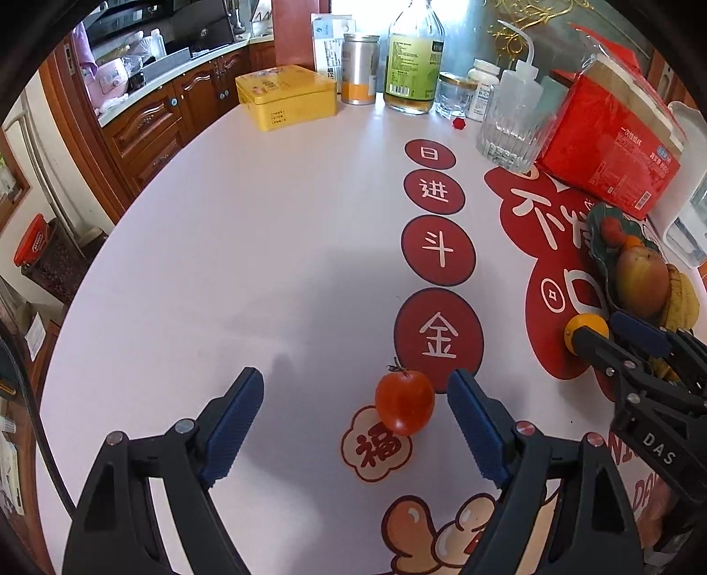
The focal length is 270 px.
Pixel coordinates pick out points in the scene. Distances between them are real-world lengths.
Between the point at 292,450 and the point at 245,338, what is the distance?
0.067m

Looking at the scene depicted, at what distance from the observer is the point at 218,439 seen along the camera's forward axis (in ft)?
0.226

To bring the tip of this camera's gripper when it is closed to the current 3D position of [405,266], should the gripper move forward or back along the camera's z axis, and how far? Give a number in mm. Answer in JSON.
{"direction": "forward", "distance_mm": 41}

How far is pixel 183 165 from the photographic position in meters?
0.235

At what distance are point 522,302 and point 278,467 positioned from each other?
0.593 feet

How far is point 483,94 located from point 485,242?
265 millimetres

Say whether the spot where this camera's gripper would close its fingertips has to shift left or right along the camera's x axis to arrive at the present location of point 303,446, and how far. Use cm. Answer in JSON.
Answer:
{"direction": "left", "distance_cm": 2.4}

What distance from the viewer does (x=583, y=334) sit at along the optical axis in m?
0.124

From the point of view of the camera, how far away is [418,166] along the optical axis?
230 millimetres

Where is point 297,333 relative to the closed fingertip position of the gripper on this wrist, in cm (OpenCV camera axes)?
(-3.0, -1.6, 1.7)

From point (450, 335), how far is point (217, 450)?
0.131 meters

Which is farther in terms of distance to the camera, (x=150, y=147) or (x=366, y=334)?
(x=150, y=147)

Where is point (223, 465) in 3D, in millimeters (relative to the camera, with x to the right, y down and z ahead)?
(-41, 53, 68)

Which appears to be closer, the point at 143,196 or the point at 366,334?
the point at 366,334

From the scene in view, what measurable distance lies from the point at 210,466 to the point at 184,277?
0.143 meters

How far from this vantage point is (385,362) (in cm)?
14.1

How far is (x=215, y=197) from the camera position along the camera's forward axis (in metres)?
0.204

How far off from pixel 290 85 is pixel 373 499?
387 millimetres

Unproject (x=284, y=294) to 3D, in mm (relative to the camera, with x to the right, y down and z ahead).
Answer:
(-40, -3, 159)

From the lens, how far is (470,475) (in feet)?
0.361

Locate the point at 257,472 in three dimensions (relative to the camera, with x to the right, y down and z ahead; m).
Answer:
(-0.047, 0.086, 0.110)

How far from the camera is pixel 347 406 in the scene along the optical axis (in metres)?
0.129

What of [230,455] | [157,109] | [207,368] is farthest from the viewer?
[157,109]

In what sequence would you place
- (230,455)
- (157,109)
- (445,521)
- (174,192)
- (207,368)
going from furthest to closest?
(157,109), (174,192), (207,368), (445,521), (230,455)

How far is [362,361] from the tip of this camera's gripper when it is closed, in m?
0.012

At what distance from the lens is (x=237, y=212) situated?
194 millimetres

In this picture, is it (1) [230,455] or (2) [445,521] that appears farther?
(2) [445,521]
